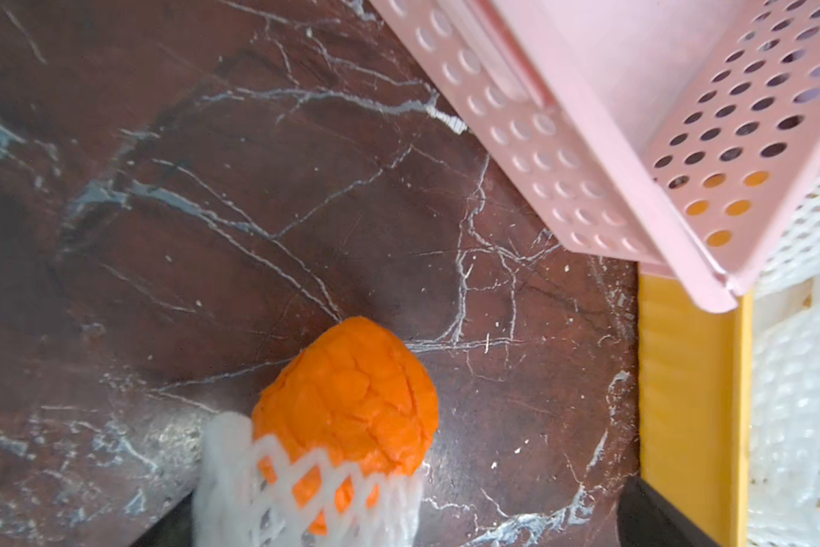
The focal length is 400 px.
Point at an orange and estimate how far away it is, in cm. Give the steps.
Position in the image: (344, 394)
Endpoints: (327, 453), (394, 335)
Apparent span = √((394 − 327)² + (453 − 335)²) = 136 px
Real span ≈ 4.1 cm
Depth = focal length × real span ÷ apparent span = 400 × 4.1 ÷ 136 = 12.1 cm
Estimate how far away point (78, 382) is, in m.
0.137
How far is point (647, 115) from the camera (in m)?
0.219
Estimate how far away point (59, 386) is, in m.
0.135
